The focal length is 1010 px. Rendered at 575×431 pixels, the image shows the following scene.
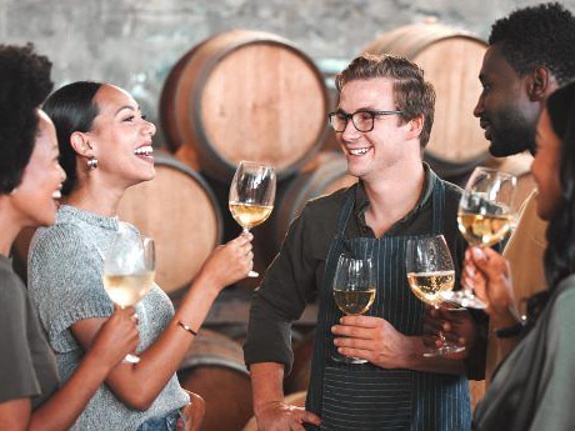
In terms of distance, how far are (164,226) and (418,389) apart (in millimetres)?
2265

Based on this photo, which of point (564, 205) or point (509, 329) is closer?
point (564, 205)

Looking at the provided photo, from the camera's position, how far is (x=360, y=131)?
2.73 meters

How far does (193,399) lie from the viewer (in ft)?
9.45

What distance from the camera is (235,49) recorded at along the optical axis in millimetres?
4748

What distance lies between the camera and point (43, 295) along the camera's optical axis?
2.42 metres

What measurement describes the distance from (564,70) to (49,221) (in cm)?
133

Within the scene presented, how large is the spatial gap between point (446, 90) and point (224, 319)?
1.55 metres

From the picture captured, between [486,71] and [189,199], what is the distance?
2.28 metres

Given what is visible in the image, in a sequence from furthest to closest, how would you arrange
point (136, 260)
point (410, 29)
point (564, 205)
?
1. point (410, 29)
2. point (136, 260)
3. point (564, 205)

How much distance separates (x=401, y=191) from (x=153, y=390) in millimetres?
867

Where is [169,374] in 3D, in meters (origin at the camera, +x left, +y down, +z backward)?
(0.28, 0.37, -2.37)

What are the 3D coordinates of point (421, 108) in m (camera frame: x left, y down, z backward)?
(-0.37, -0.30, -2.78)

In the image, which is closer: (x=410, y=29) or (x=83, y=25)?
(x=410, y=29)

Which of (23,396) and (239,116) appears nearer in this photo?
(23,396)

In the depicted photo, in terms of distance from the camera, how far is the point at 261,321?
9.21 feet

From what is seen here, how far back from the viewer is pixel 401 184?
8.95ft

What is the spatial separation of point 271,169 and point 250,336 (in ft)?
1.64

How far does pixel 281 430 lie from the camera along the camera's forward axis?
8.68 feet

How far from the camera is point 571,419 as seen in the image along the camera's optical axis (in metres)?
1.62

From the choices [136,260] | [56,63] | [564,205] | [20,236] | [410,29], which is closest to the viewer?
[564,205]

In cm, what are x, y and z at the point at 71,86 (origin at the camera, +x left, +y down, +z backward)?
(57, -34, -269)

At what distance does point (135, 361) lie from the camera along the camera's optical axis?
85.1 inches
